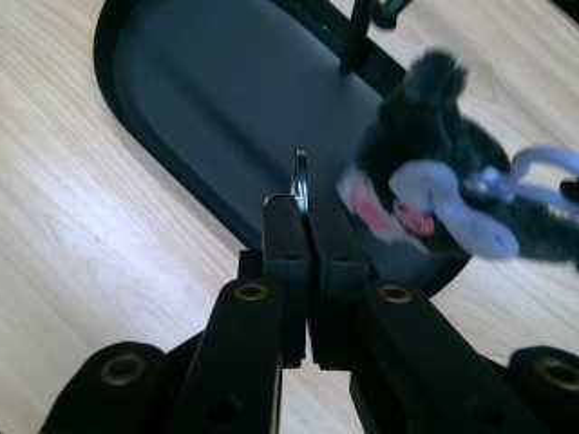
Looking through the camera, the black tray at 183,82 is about 11.3 in away.
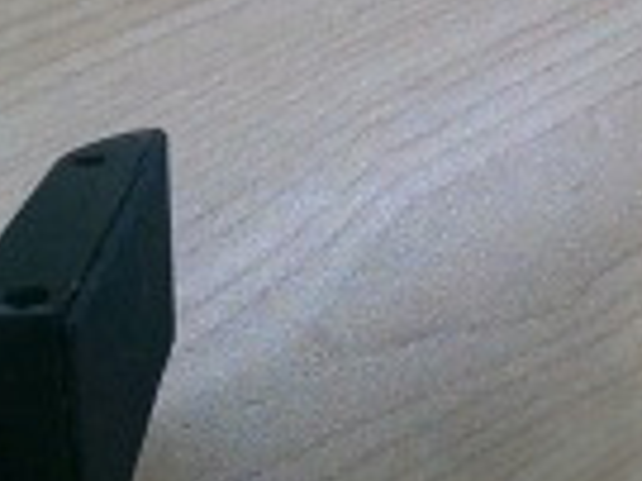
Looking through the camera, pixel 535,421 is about 4.9 in away.
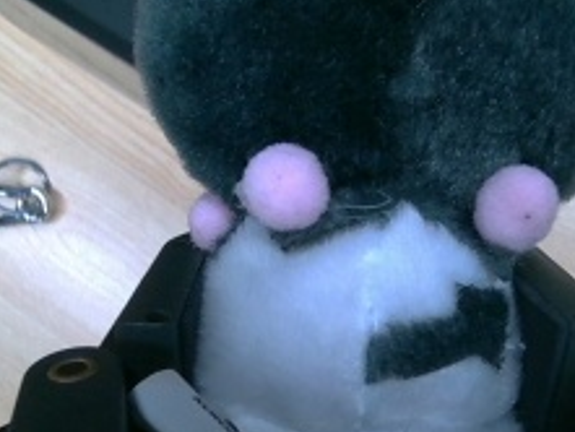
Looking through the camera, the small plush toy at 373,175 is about 2.9 in away.
